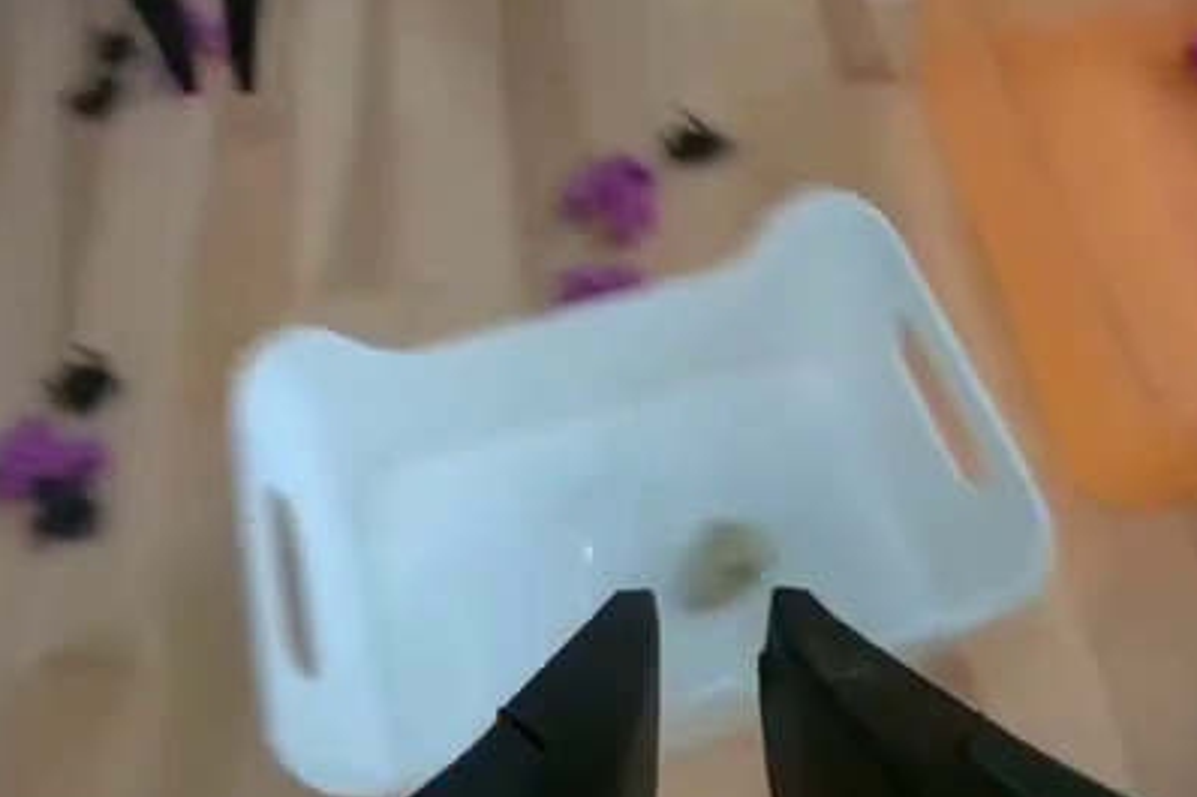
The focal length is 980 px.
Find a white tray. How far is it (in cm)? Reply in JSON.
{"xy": [497, 470], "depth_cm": 34.4}
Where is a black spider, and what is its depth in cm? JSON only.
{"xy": [82, 386], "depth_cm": 37.2}
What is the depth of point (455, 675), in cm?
31.1
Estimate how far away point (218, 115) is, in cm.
44.2
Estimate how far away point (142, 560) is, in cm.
33.9
